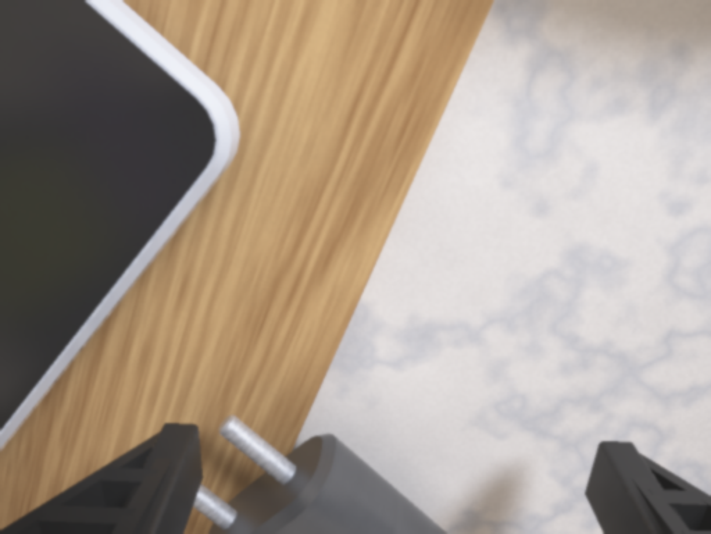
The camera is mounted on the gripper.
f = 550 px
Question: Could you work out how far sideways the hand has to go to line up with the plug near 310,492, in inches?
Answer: 0.6 inches to the left.

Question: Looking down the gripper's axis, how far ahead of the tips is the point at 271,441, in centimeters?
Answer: 1.7 centimeters.

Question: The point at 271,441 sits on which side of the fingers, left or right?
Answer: Left.

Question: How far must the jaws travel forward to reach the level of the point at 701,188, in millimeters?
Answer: 16 millimeters.

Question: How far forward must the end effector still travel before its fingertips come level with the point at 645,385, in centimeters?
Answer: 1.4 centimeters.

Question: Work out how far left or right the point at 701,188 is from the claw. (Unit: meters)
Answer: 0.053 meters to the right.

